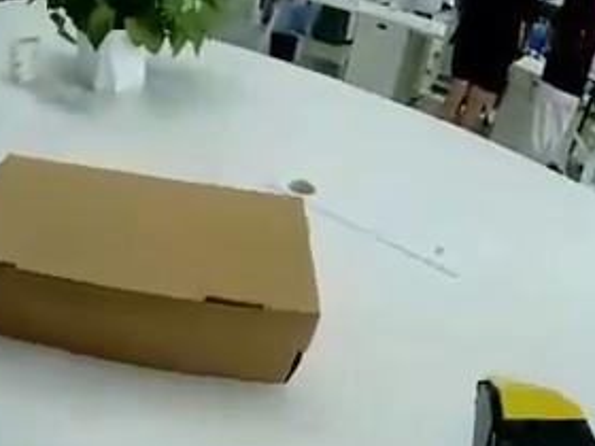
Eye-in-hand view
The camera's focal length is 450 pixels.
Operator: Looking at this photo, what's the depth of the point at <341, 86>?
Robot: about 113.5 cm
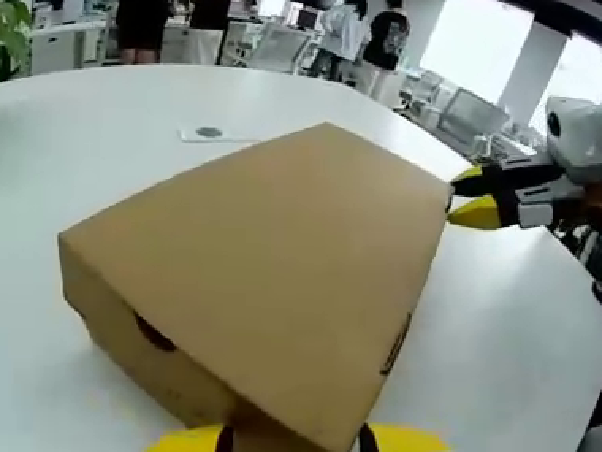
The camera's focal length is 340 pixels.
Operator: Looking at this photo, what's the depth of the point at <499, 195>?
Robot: about 25.7 cm
